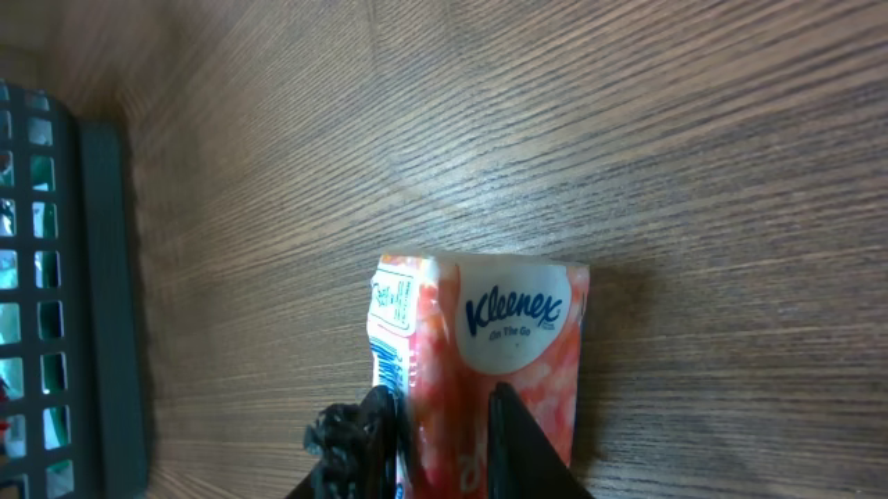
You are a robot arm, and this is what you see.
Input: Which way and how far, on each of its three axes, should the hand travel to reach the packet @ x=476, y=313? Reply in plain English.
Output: Move 7 mm to the right, 24 mm up and 0 mm back.
